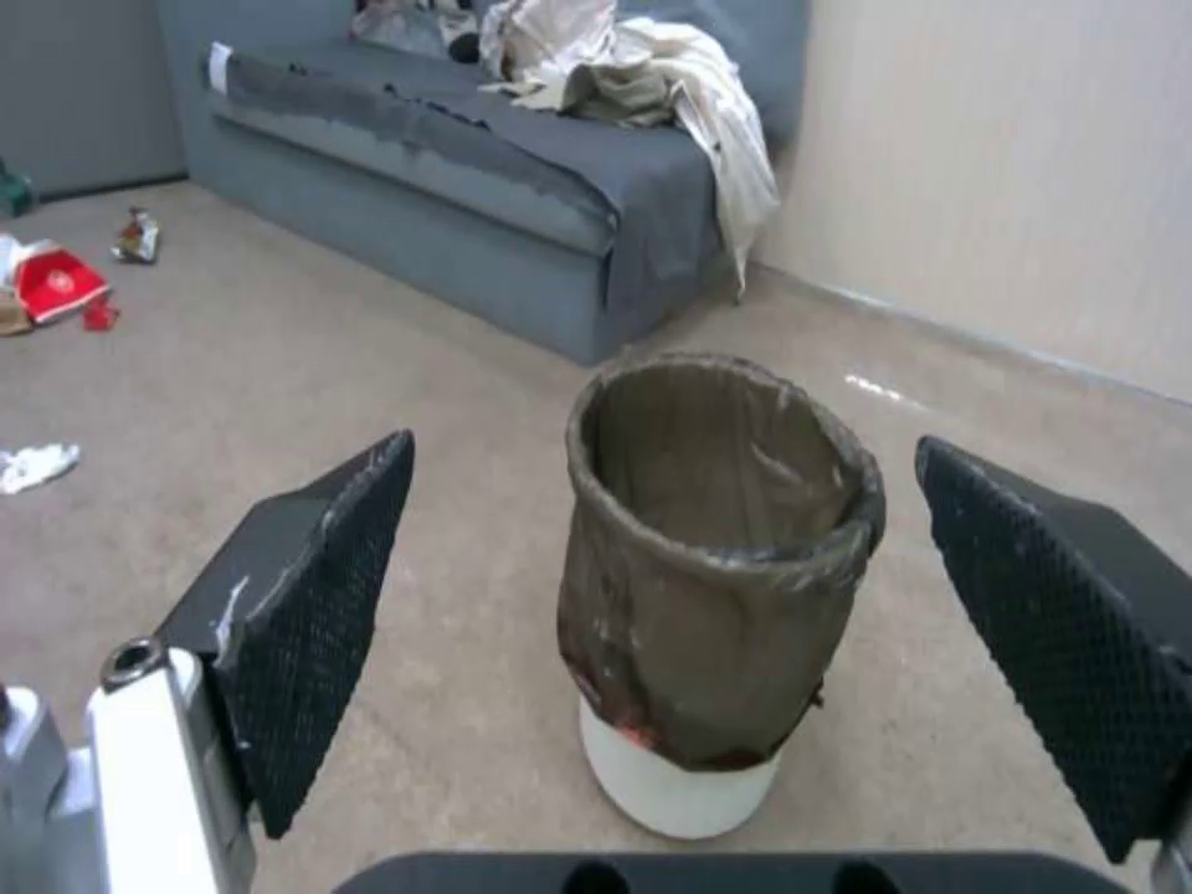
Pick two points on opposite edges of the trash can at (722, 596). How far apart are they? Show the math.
Real size ≈ 22.0 cm
Edges: (560, 589), (852, 603)
Size in the image = √((852 − 560)² + (603 − 589)²) = 292 px
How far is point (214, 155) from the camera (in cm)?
162.9
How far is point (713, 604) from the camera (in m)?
0.41
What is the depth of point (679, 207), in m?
1.17
